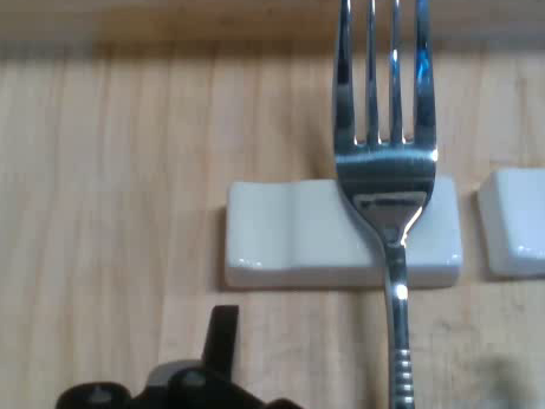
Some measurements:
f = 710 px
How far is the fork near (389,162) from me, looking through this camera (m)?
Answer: 0.229 metres from the camera.
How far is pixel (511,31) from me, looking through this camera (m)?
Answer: 0.273 metres from the camera.
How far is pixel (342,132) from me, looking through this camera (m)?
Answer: 0.234 metres from the camera.
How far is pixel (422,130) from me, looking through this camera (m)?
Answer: 0.233 metres from the camera.
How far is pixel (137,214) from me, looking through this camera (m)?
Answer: 0.251 metres from the camera.
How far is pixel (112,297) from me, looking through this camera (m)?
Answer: 0.238 metres from the camera.
